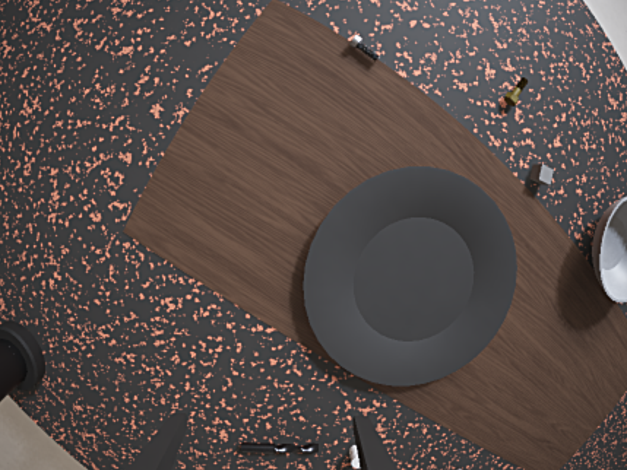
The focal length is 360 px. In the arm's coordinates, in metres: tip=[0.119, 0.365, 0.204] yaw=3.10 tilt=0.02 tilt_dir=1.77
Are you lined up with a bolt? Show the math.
Bolt: pixel (363, 47)
Going straight down, the gripper lands at: (285, 265)
Offset right in the picture ~ 0.070 m
Offset up in the picture ~ 0.196 m
Picture right, in the arm's axes = (cos(yaw), sin(yaw)) = (cos(3.10), sin(3.10)) = (-0.999, 0.042)
Picture up, in the arm's axes = (-sin(yaw), cos(yaw)) = (-0.042, -0.999)
Move = offset right * picture right + offset up * picture up = 0.070 * (-0.999, 0.042) + 0.196 * (-0.042, -0.999) = (-0.078, -0.193) m
Goal = tip + move = (0.119, 0.365) + (-0.078, -0.193) = (0.041, 0.172) m
Length of the move = sqrt((-0.078)**2 + (-0.193)**2) = 0.208 m
Lined up (within 0.02 m)? 0.208 >= 0.02, so no
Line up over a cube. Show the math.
Cube: pixel (541, 174)
Going straight down, the gripper lands at: (285, 265)
Offset right in the picture ~ 0.248 m
Offset up in the picture ~ 0.096 m
Picture right, in the arm's axes = (cos(yaw), sin(yaw)) = (cos(3.10), sin(3.10)) = (-0.999, 0.042)
Picture up, in the arm's axes = (-sin(yaw), cos(yaw)) = (-0.042, -0.999)
Move = offset right * picture right + offset up * picture up = 0.248 * (-0.999, 0.042) + 0.096 * (-0.042, -0.999) = (-0.252, -0.085) m
Goal = tip + move = (0.119, 0.365) + (-0.252, -0.085) = (-0.133, 0.280) m
Length of the move = sqrt((-0.252)**2 + (-0.085)**2) = 0.266 m
Already lined up (within 0.02 m)? 0.266 >= 0.02, so no
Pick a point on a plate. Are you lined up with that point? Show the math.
Plate: pixel (409, 276)
Going straight down, the gripper lands at: (285, 265)
Offset right in the picture ~ 0.114 m
Offset up in the picture ~ -0.009 m
Picture right, in the arm's axes = (cos(yaw), sin(yaw)) = (cos(3.10), sin(3.10)) = (-0.999, 0.042)
Picture up, in the arm's axes = (-sin(yaw), cos(yaw)) = (-0.042, -0.999)
Move = offset right * picture right + offset up * picture up = 0.114 * (-0.999, 0.042) + (-0.009) * (-0.042, -0.999) = (-0.114, 0.014) m
Goal = tip + move = (0.119, 0.365) + (-0.114, 0.014) = (0.005, 0.379) m
Length of the move = sqrt((-0.114)**2 + 0.014**2) = 0.115 m
Lined up (within 0.02 m)? 0.115 >= 0.02, so no
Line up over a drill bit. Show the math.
Drill bit: pixel (275, 447)
Going straight down, the gripper lands at: (285, 265)
Offset right in the picture ~ -0.015 m
Offset up in the picture ~ -0.206 m
Picture right, in the arm's axes = (cos(yaw), sin(yaw)) = (cos(3.10), sin(3.10)) = (-0.999, 0.042)
Picture up, in the arm's axes = (-sin(yaw), cos(yaw)) = (-0.042, -0.999)
Move = offset right * picture right + offset up * picture up = -0.015 * (-0.999, 0.042) + (-0.206) * (-0.042, -0.999) = (0.024, 0.205) m
Goal = tip + move = (0.119, 0.365) + (0.024, 0.205) = (0.143, 0.570) m
Length of the move = sqrt(0.024**2 + 0.205**2) = 0.206 m
Already lined up (within 0.02 m)? 0.206 >= 0.02, so no
